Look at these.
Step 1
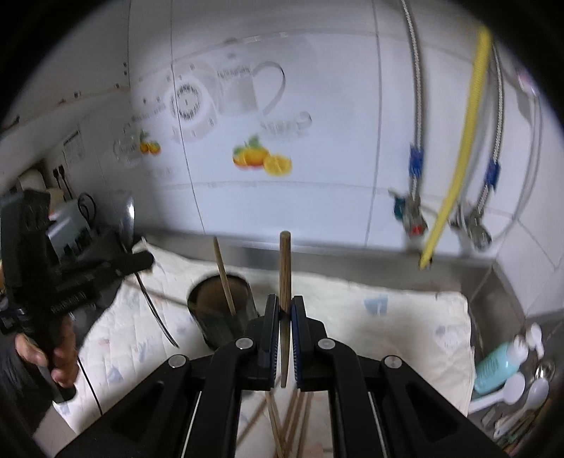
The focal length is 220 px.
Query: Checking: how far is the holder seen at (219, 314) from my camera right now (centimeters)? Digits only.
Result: 27.5
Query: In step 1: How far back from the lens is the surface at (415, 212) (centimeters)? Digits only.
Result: 26.1
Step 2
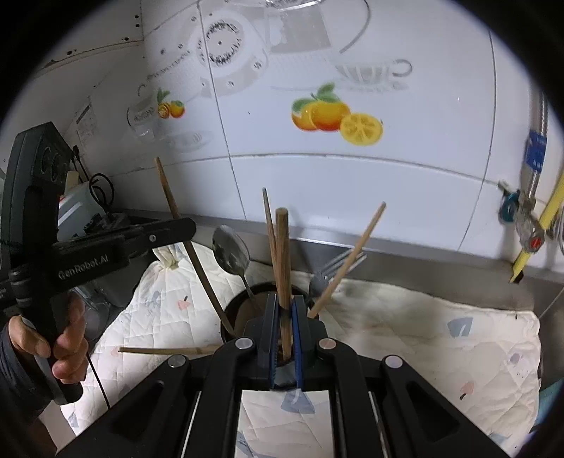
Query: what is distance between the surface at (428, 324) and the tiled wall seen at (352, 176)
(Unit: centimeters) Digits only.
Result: 23.7
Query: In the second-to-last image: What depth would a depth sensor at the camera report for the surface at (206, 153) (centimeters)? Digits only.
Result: 33.8
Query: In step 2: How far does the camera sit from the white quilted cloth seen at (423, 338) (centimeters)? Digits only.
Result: 24.9
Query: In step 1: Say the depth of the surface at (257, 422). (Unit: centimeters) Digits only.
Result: 23.2
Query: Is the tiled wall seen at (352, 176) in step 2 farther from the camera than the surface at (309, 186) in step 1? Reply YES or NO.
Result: NO
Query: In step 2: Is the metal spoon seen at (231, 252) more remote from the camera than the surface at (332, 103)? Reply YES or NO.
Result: YES
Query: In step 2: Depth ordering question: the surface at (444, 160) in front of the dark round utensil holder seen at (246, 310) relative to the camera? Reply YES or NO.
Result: YES
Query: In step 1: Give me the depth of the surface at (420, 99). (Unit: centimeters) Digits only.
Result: 20.1
